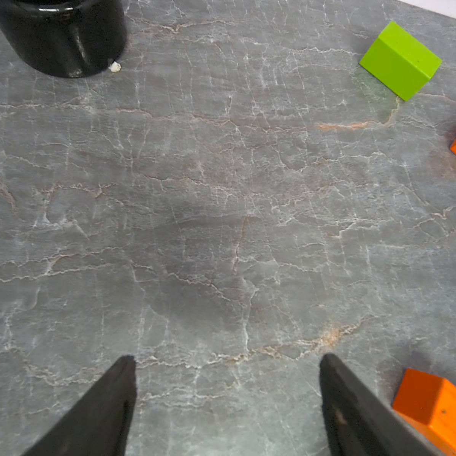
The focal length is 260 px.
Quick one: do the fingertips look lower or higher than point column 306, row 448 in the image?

Higher

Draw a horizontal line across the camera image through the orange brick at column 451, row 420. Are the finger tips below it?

No

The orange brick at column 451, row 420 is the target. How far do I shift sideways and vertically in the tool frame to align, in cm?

Right by 13.4 cm / down by 7.6 cm

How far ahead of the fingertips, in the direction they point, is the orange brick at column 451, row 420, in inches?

Around 0.9 in

